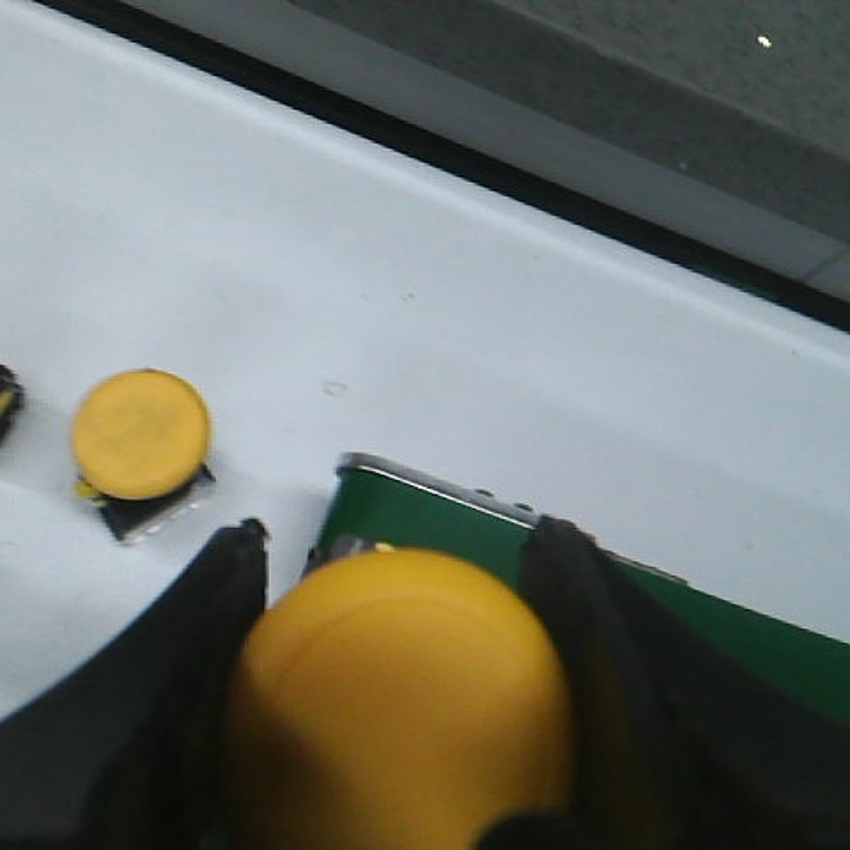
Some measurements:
need width of the yellow button located at [139, 432]
No need to be exact. Tell me briefly.
I'd put it at 0.04 meters.
How far is the yellow button located at [139, 432] from where the picture was taken? No need to be exact. Tell me briefly.
Depth: 0.24 meters.
